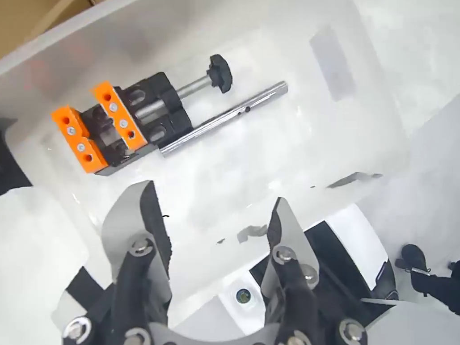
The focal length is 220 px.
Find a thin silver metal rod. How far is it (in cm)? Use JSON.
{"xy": [224, 119], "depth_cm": 22.5}
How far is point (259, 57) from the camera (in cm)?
23.0
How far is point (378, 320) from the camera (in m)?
0.363
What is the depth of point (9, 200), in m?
0.220
